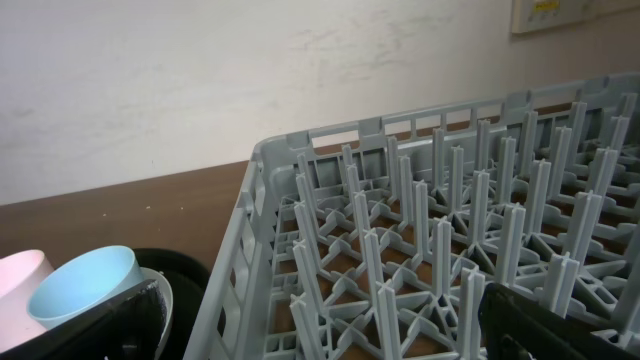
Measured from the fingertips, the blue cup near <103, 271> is 273 mm away.
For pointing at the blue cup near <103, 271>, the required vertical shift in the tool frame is down.
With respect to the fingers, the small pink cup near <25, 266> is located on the left.
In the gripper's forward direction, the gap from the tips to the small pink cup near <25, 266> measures 165 mm.
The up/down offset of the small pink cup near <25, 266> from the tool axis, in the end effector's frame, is 127 mm down.
